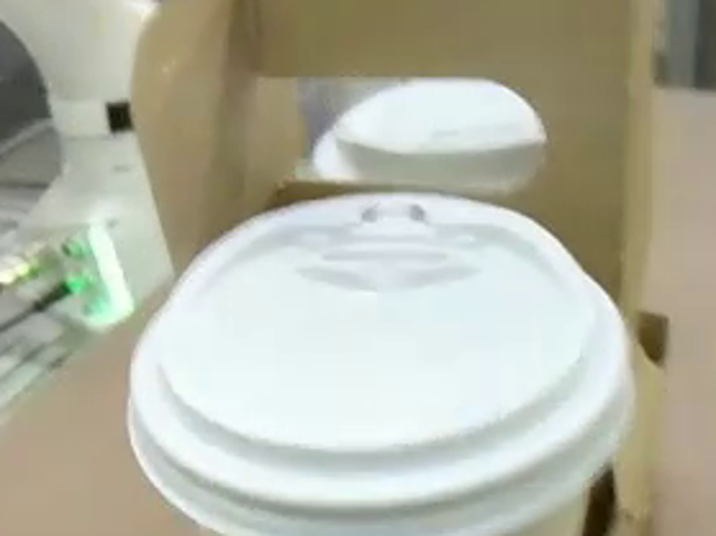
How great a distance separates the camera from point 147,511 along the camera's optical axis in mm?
369

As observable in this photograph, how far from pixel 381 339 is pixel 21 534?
0.906 feet

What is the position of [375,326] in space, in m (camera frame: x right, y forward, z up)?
(0.003, 0.154, -0.010)

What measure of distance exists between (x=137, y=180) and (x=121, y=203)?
2.2cm

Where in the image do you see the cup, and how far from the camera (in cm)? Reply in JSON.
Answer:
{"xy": [381, 480], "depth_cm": 13.3}

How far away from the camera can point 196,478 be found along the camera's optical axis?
14.1 centimetres

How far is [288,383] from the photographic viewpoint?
5.69 inches

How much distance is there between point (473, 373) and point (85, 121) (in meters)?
0.611

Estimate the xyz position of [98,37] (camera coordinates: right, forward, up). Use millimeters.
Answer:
(-190, 654, 170)

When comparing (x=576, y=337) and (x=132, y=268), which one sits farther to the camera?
(x=132, y=268)

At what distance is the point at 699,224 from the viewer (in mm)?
537

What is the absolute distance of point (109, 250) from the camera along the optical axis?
0.734 meters

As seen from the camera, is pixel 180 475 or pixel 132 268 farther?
pixel 132 268

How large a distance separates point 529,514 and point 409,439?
0.023 m

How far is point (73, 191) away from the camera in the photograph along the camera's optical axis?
2.432 feet

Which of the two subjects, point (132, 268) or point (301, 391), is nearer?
point (301, 391)

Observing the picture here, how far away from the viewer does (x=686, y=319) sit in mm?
450

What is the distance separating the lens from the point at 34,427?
0.430 metres
